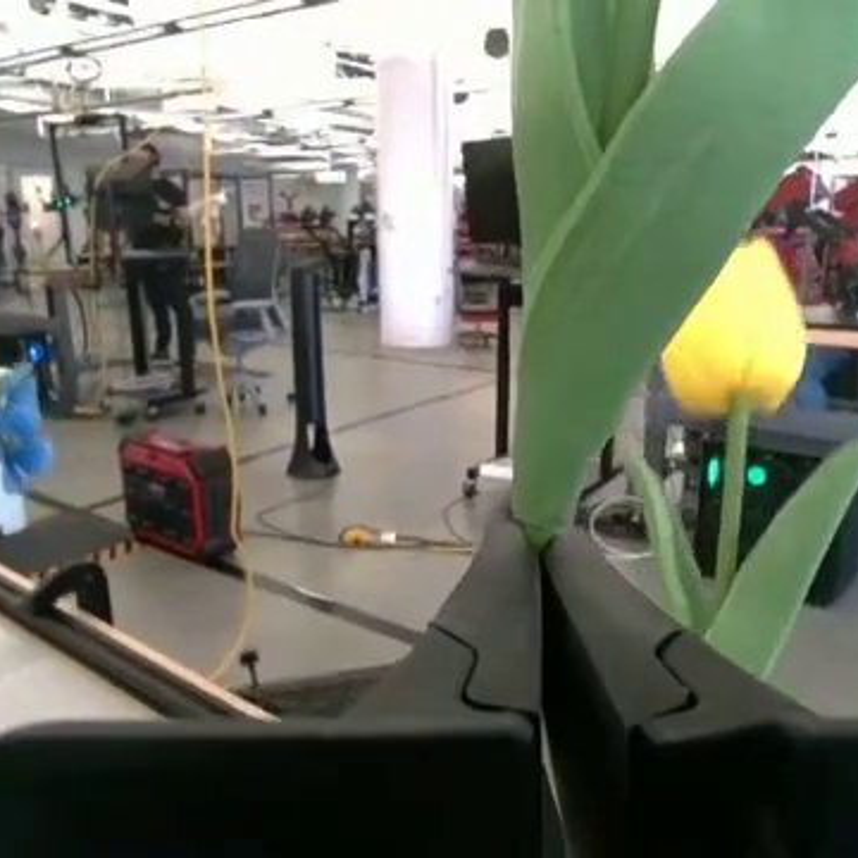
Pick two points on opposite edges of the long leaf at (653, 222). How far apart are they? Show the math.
True span ≈ 1.8 cm
Opposite edges: (589, 180), (718, 266)
Span in the image = √((718 - 589)² + (266 - 180)²) = 155 px
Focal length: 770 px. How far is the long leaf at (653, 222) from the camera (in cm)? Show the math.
Distance from the camera = focal length · true span / span in the image = 770 · 1.8 / 155 = 8.9 cm
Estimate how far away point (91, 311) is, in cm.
461.6
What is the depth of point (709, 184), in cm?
8.8
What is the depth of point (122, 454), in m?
2.973
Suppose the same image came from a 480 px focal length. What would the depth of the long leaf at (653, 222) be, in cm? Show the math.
Distance from the camera = focal length · true span / span in the image = 480 · 1.8 / 155 = 5.6 cm
